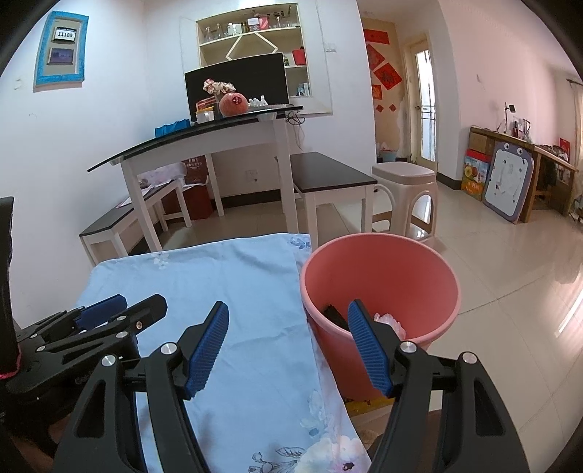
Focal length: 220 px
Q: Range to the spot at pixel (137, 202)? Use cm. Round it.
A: 73 cm
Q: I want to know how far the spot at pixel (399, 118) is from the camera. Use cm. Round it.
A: 259 cm
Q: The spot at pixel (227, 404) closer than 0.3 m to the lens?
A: yep
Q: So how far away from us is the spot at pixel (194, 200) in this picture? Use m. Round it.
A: 1.78 m
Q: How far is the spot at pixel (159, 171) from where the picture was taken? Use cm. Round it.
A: 140 cm
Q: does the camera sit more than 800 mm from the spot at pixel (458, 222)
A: yep
